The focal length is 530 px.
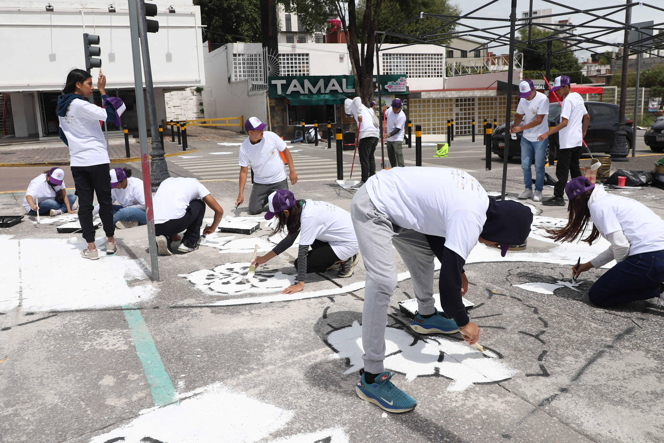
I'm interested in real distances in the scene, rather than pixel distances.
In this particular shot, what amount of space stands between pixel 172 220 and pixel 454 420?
151 inches

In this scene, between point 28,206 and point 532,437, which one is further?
point 28,206

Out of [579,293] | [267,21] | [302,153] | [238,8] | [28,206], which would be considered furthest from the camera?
[238,8]

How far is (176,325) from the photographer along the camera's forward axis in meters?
3.85

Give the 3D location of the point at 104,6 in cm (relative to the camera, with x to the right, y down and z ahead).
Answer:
(-1009, -951, 2309)

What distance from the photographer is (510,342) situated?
3447 millimetres

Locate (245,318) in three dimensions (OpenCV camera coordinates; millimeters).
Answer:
(-645, 721, 3963)

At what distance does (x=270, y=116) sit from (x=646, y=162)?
1631cm

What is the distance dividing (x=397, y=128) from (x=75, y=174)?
667 centimetres

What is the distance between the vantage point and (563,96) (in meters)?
8.15

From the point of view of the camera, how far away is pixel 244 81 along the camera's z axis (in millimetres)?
27698

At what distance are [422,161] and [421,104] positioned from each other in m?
14.2

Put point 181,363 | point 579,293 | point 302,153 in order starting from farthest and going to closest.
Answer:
1. point 302,153
2. point 579,293
3. point 181,363

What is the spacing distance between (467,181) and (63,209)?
7145 mm

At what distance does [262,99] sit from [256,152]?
18961 mm

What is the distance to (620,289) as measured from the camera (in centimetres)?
383

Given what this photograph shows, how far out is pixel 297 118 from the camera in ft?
88.1

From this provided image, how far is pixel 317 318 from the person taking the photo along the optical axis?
3.93 metres

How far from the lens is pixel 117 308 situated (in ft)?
13.8

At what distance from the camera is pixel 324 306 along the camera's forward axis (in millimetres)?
4159

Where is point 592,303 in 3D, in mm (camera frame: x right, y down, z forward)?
(2001, 628, 4032)

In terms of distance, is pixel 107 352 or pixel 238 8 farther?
pixel 238 8

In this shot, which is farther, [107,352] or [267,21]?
[267,21]
